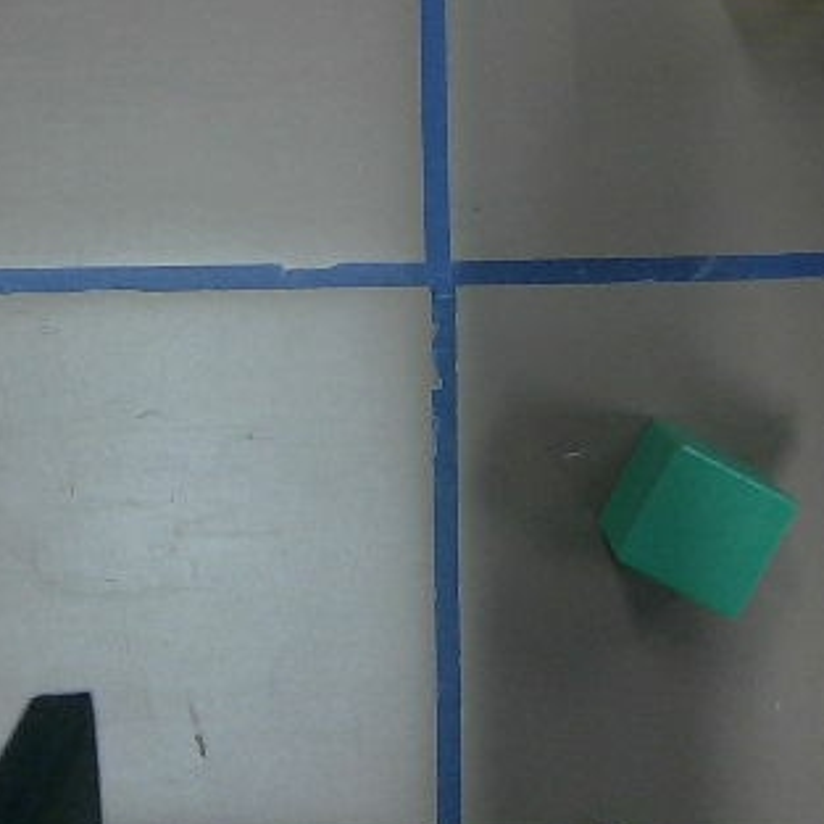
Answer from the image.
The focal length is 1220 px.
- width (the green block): 0.061 m
